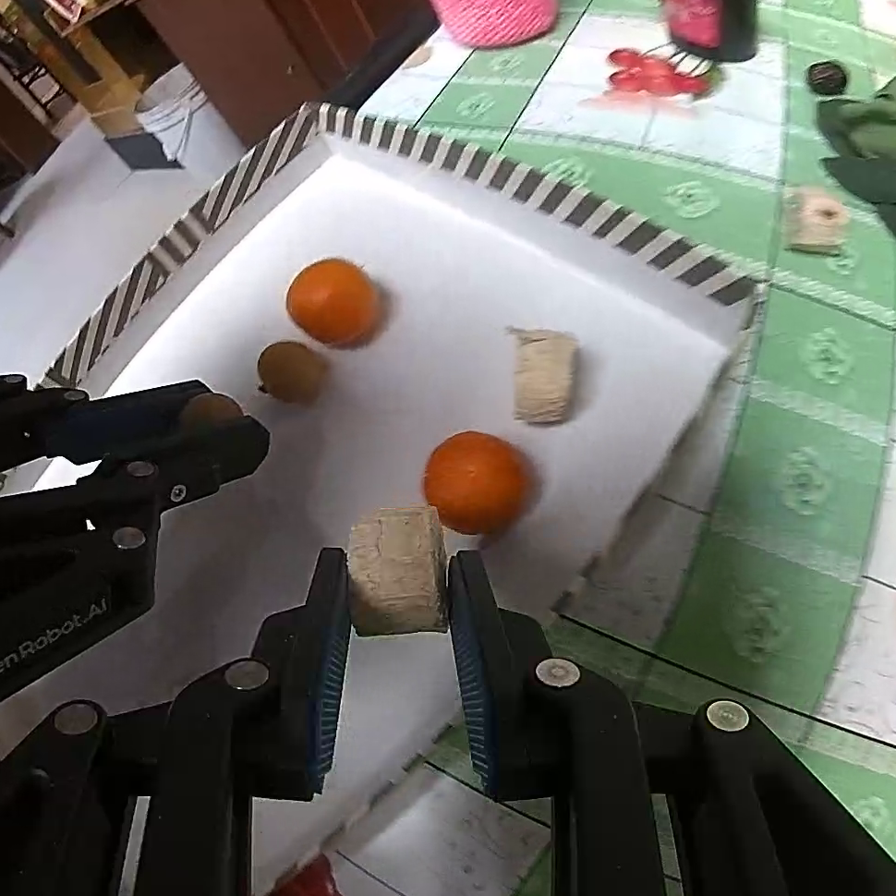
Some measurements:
* **depth order the orange @ <475, 478> vs the beige chunk @ <398, 557> - farther:** The orange
* **the orange @ <475, 478> width:** 3 centimeters
* **width of the beige chunk @ <398, 557> in scene:** 2 centimeters
